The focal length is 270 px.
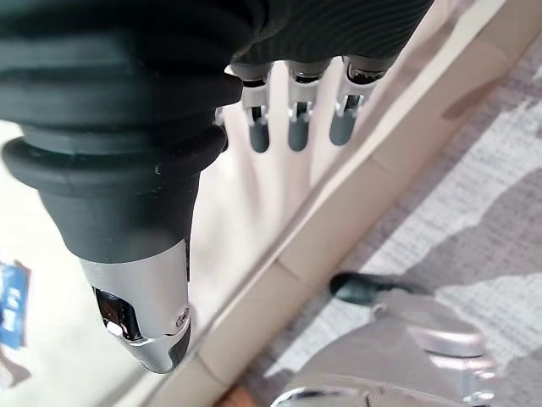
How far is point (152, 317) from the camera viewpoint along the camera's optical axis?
2.85 inches

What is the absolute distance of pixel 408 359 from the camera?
16.4cm

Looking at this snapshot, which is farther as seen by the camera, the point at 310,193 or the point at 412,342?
the point at 310,193

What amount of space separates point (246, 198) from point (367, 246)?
414 mm

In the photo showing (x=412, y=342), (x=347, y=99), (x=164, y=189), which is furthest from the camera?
(x=412, y=342)

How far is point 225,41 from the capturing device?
0.05 meters

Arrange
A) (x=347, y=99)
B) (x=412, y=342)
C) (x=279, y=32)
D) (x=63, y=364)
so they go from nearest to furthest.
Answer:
(x=279, y=32)
(x=347, y=99)
(x=412, y=342)
(x=63, y=364)

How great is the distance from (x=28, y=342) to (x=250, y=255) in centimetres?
26.9

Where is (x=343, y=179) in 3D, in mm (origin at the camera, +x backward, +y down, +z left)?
(-396, -57, -126)

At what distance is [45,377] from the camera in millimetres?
308

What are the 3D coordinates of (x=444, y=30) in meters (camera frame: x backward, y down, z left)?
(-0.346, -0.244, -0.243)

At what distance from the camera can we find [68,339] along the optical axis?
11.89 inches

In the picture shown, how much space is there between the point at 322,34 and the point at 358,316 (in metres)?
0.60

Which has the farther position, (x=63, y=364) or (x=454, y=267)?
(x=454, y=267)

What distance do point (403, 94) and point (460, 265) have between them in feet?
1.27

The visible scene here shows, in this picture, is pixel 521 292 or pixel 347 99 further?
pixel 521 292

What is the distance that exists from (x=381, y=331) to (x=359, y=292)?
16.32 inches

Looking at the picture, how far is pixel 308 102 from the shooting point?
0.15 m

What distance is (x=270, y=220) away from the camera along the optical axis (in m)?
0.34

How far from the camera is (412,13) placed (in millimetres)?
80

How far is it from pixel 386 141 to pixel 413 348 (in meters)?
0.29

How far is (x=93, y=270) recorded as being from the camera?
0.204 feet

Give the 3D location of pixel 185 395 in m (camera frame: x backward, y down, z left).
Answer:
(-0.428, 0.283, 0.116)
